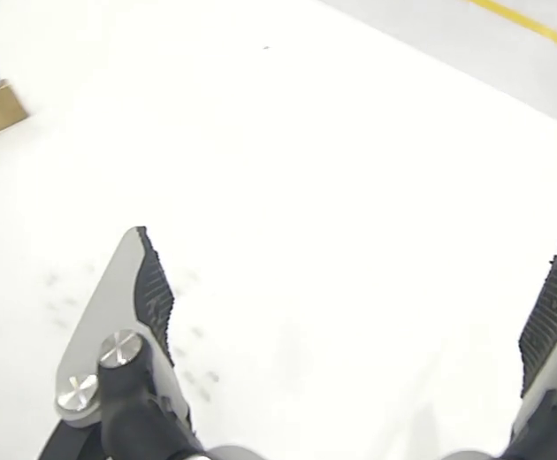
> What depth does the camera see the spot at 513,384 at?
23.8 cm.
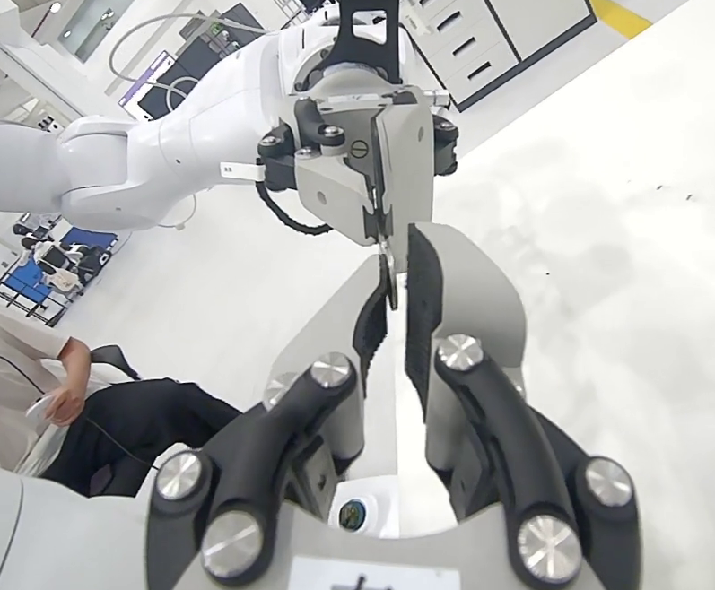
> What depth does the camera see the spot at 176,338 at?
303.4 cm.
